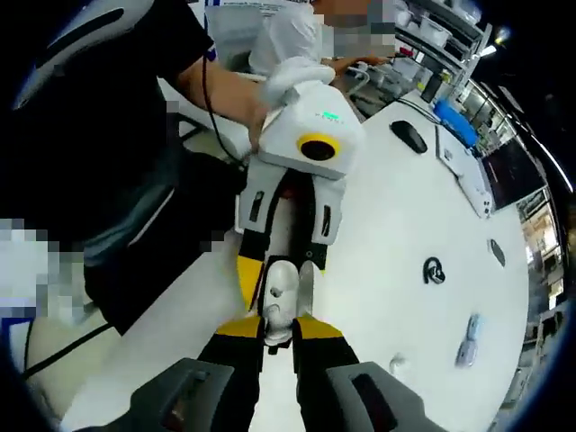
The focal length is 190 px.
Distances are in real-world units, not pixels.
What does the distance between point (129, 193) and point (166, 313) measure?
197mm

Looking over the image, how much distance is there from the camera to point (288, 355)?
5.78 inches

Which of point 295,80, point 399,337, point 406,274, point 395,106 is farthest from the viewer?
point 395,106

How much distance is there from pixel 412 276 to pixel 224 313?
222 millimetres

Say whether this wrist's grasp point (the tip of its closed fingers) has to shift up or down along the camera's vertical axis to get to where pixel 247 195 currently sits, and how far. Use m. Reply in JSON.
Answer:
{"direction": "up", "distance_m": 0.082}

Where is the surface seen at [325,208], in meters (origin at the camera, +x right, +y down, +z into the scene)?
(0.038, -0.017, 0.161)

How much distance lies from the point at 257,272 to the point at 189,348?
0.339 feet

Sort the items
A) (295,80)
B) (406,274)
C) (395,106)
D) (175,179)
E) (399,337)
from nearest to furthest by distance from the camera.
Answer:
(295,80) → (399,337) → (406,274) → (175,179) → (395,106)

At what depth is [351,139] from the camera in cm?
10.6

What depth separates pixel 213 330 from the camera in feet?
0.487

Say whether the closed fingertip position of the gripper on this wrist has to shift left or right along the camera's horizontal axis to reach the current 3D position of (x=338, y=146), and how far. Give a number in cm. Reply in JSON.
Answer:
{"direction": "right", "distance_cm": 2.6}

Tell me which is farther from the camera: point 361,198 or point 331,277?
point 361,198

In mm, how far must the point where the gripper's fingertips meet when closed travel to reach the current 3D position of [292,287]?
15

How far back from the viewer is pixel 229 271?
17.4 cm

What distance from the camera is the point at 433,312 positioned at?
0.174 metres

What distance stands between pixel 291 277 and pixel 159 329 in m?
0.140

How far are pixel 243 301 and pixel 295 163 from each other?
0.421 feet

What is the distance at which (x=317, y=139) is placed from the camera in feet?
0.355

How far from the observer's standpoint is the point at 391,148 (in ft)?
0.986

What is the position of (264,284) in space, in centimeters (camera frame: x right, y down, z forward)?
(-1.3, 4.3, 13.9)

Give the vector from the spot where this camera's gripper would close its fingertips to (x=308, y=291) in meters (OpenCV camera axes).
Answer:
(0.008, -0.010, 0.002)

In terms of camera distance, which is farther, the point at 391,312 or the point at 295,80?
the point at 391,312

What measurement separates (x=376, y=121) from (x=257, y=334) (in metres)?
0.451

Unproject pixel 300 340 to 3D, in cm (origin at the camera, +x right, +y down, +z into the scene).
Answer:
(0.9, 5.5, 8.1)

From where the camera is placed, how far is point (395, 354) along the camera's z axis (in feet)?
0.495

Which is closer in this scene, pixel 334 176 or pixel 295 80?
pixel 295 80

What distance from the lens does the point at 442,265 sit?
0.206 metres
